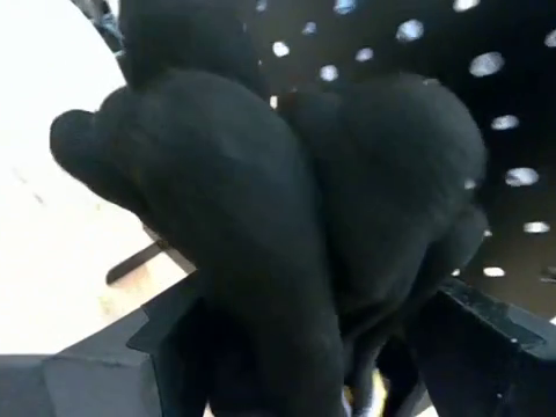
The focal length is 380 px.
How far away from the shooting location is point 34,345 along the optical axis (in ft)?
1.113

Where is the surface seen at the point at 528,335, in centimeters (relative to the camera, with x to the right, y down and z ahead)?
(4.2, 2.1, 6.2)

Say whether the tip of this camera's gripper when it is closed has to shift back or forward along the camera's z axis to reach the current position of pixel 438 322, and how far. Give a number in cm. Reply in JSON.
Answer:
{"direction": "back", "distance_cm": 2.8}

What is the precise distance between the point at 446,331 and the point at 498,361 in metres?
0.015

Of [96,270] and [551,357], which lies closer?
[551,357]

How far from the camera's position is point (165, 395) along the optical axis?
6.2cm

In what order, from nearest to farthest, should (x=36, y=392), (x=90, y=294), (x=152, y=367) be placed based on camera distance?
(x=36, y=392), (x=152, y=367), (x=90, y=294)

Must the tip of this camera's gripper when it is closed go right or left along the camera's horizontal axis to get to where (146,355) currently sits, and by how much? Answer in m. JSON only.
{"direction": "left", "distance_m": 0.030}

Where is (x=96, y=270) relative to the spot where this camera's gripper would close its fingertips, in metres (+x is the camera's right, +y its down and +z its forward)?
(-0.205, 0.047, 0.291)

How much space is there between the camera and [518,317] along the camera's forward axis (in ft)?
0.225

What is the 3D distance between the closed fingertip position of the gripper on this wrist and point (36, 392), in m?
0.081

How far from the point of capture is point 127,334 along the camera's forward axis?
63 millimetres

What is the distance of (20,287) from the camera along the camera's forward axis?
1.234 ft

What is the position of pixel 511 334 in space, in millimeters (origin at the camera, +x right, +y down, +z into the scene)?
(39, 21, 63)

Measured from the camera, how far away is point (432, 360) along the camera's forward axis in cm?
8.4

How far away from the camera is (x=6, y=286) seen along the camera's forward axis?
1.232ft

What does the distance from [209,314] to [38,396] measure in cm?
4.8

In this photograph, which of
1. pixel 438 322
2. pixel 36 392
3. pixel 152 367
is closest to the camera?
pixel 36 392

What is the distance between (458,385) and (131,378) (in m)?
0.062

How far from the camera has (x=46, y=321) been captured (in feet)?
1.169

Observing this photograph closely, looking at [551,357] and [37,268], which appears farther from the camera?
[37,268]

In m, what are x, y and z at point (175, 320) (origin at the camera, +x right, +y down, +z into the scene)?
(-0.019, 0.020, 0.068)

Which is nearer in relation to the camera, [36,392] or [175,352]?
[36,392]

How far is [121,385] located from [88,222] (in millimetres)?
443

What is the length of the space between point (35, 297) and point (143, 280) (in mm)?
104

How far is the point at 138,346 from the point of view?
2.32 inches
